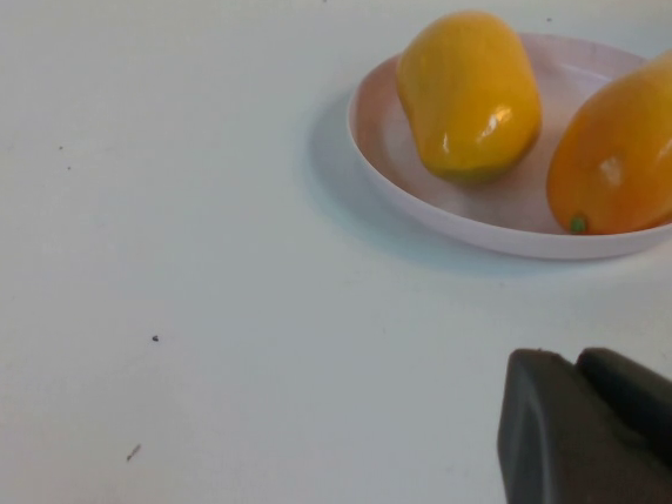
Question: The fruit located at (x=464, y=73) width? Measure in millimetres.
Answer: Around 57 mm, I'd say.

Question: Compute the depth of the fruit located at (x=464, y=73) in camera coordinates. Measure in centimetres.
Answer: About 30.6 cm from the camera.

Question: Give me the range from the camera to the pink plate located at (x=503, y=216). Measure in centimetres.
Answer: About 32.2 cm from the camera.

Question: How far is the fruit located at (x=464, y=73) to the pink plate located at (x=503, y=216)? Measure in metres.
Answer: About 0.066 m apart.

